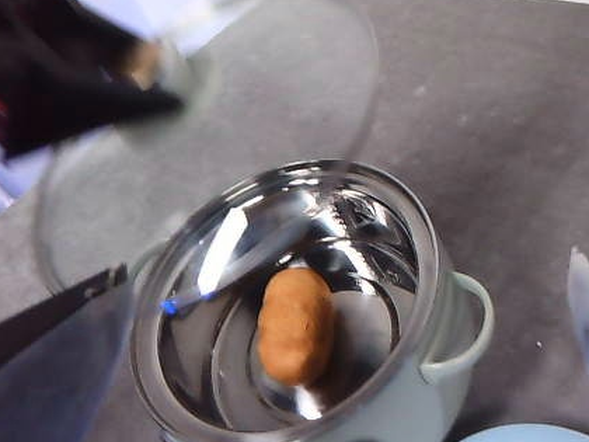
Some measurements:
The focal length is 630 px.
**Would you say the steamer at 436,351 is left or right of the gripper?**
right

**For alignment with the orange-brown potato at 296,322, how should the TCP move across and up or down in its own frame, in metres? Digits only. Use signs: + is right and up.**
(-0.043, -0.209)

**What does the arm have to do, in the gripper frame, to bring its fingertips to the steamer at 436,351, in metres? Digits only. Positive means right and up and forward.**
(0.052, -0.189, 0.218)

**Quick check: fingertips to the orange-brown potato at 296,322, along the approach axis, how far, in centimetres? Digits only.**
27.7

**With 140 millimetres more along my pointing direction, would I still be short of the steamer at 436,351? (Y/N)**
Y

